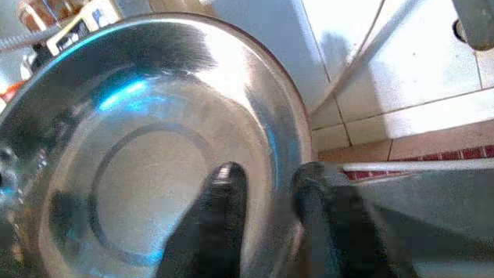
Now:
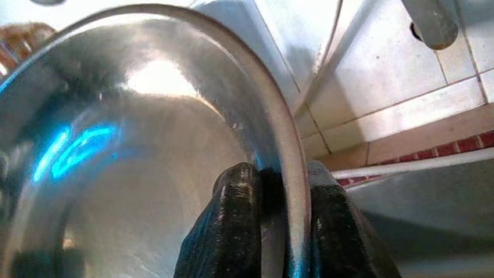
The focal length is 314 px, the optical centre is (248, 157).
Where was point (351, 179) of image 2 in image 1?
[370, 173]
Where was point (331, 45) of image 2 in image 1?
[369, 36]
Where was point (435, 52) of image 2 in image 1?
[475, 53]
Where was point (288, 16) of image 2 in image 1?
[328, 3]
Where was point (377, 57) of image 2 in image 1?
[414, 54]
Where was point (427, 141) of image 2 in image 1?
[453, 143]
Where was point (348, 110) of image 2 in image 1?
[376, 104]
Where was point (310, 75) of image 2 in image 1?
[343, 65]
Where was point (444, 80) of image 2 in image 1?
[479, 84]
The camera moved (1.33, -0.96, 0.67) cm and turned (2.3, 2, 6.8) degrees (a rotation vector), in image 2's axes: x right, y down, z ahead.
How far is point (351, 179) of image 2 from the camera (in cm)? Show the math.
In image 1: (370, 173)
Lens distortion: small
With the camera's turn undone = (370, 173) rotated by (-2.3, -2, -6.8) degrees = (360, 172)
Parallax in x = 360 - 351 = 9 px, too small to triangulate
Depth ≈ 36.9 cm
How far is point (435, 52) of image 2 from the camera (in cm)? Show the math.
In image 1: (475, 53)
Lens distortion: small
With the camera's turn undone = (475, 53) rotated by (-2.3, -2, -6.8) degrees = (443, 45)
Parallax in x = 443 - 435 = 8 px, too small to triangulate
Depth ≈ 34.0 cm
